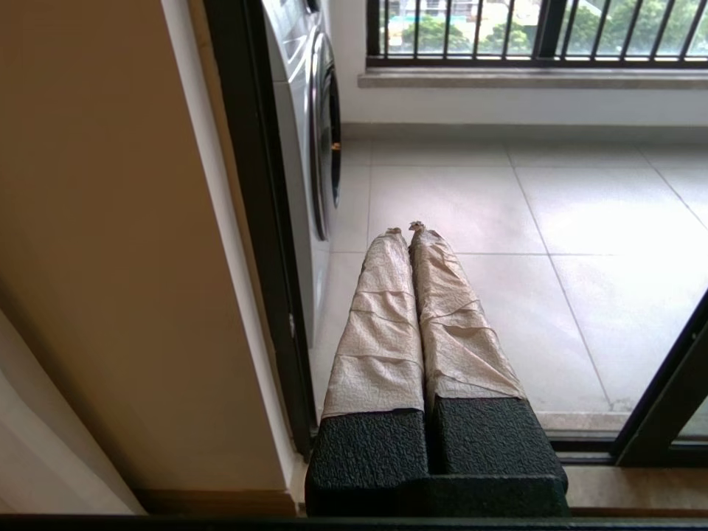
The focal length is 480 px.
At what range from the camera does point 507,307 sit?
137.6 cm

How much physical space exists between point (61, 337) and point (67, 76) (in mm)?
412

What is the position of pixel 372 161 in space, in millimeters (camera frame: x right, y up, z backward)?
(81, 436, -2027)

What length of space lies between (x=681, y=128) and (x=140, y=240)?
2.45 m

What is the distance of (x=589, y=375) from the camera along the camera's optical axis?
120.9cm

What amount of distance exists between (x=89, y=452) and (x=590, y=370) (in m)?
1.14

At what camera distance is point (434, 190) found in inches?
73.28

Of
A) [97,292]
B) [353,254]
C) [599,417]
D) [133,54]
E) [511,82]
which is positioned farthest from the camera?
[511,82]

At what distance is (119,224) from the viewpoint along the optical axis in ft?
1.80

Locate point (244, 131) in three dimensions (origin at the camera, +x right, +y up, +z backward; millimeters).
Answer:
(-125, 153, -551)

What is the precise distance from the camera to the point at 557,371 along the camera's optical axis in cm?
121.8

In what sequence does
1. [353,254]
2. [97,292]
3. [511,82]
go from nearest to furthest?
[97,292] < [353,254] < [511,82]

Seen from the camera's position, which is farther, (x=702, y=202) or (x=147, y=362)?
(x=702, y=202)

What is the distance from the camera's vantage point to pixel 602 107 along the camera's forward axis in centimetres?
213.3

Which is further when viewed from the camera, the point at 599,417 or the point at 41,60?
the point at 599,417

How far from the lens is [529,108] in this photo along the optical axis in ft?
7.06

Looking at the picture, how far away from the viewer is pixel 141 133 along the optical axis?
470 millimetres

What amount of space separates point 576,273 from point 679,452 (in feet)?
2.07

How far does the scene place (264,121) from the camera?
55.0 cm

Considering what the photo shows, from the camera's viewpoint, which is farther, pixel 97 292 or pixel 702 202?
pixel 702 202

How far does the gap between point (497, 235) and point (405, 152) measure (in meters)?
0.64

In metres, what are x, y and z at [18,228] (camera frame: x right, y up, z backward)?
(-0.400, 0.043, -0.573)

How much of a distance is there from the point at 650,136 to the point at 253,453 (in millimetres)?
2200
